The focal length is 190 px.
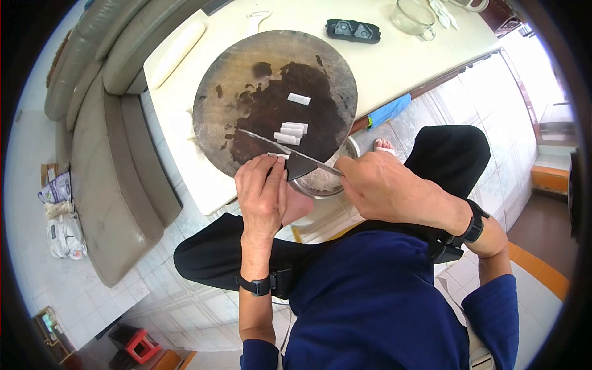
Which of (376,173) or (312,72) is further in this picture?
(312,72)

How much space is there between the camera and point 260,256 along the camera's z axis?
11.96 inches

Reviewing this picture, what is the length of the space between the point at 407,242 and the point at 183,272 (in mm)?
506

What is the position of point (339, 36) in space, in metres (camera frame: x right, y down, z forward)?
(0.093, -0.328, 0.283)

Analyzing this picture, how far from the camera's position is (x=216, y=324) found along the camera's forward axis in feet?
3.661

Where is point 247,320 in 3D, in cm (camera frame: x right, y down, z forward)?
(-9.1, 24.2, 30.0)

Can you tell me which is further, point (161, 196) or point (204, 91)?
point (161, 196)

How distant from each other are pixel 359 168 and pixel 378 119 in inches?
22.01

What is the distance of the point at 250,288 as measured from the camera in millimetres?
305

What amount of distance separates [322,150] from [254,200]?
0.131 m

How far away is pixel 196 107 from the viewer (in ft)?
1.046

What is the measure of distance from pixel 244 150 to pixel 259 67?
6.35 inches

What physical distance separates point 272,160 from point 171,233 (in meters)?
1.063

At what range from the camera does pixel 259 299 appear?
0.310 meters

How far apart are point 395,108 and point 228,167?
2.078 feet

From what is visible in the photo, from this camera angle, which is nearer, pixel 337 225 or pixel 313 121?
pixel 313 121

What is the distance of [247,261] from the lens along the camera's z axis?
1.004 feet

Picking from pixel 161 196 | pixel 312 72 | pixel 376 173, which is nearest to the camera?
pixel 376 173

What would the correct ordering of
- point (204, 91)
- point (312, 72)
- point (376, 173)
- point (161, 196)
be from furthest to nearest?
point (161, 196) → point (204, 91) → point (312, 72) → point (376, 173)

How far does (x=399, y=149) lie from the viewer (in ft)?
2.437

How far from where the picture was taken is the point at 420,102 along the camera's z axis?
67.7 centimetres

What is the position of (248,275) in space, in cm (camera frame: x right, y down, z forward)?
(-8.2, 14.2, 30.6)

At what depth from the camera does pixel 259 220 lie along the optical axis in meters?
0.280
